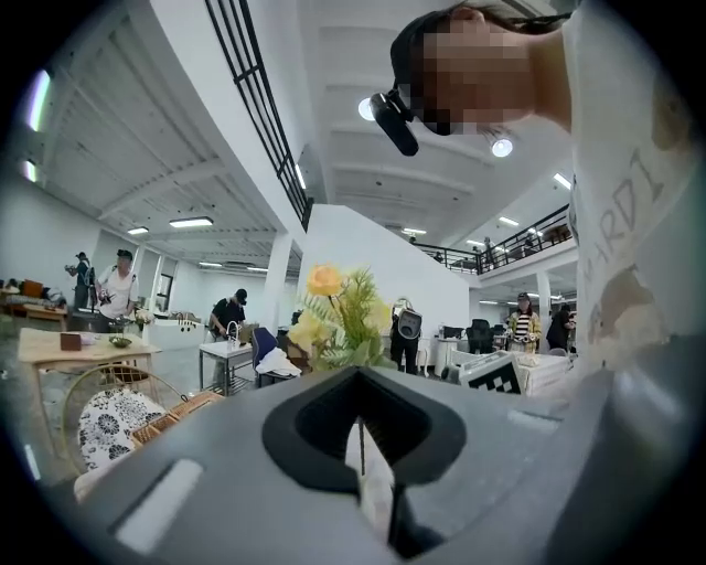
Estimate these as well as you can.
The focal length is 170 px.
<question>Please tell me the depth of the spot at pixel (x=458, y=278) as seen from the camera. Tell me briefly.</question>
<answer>Around 3.60 meters.</answer>
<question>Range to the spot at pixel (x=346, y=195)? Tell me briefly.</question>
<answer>Maybe 6.41 meters.</answer>
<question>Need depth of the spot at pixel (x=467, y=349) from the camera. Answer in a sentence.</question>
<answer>I'd estimate 2.77 meters.</answer>
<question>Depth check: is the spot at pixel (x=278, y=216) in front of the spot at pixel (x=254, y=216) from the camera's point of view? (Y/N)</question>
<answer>Y</answer>
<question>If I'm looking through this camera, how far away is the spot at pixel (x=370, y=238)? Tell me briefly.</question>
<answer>Estimated at 3.68 meters.</answer>
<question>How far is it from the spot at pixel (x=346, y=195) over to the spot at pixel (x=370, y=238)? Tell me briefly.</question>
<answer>3.85 meters or so.</answer>
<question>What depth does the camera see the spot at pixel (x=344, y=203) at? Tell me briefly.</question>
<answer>Around 6.87 meters.</answer>
